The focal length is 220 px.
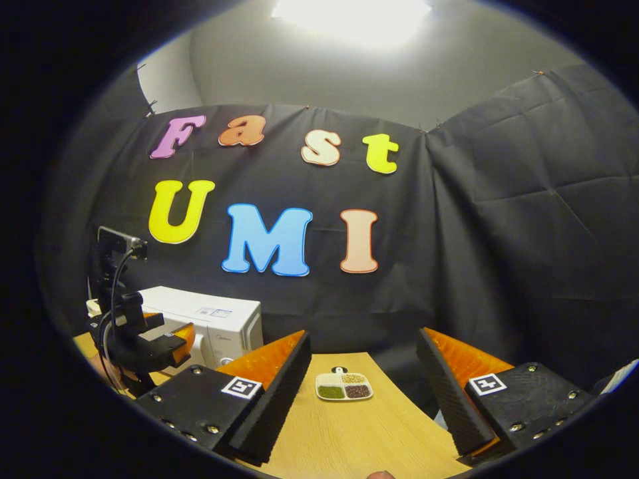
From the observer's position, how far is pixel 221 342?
386 mm

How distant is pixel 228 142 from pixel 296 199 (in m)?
0.481

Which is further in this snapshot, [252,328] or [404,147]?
[404,147]

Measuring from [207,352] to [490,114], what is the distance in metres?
1.249

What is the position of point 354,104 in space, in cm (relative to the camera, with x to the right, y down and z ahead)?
(17.1, -99.7, 111.2)

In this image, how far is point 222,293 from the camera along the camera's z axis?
764 mm

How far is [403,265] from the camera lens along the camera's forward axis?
0.858 meters

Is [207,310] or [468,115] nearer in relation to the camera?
[207,310]

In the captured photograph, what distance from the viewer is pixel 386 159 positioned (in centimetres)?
95.3

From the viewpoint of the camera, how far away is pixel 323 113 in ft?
3.177

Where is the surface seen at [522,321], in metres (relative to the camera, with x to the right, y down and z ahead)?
(0.576, 0.280, 0.363)

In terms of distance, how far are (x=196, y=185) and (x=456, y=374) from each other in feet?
3.321

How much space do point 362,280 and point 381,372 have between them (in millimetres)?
425

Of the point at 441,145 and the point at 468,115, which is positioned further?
the point at 441,145

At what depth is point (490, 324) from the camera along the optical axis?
0.479m

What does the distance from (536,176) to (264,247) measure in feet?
3.228

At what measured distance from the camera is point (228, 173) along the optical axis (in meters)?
0.834

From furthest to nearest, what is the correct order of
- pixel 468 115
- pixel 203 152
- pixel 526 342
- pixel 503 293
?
1. pixel 203 152
2. pixel 468 115
3. pixel 503 293
4. pixel 526 342

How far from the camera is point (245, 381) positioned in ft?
0.239

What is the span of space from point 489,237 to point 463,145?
1.586 ft

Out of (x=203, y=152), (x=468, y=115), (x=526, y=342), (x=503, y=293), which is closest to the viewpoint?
(x=526, y=342)

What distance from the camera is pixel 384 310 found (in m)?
0.821

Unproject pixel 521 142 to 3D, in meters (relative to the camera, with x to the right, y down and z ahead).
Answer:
(0.615, -0.372, 0.379)
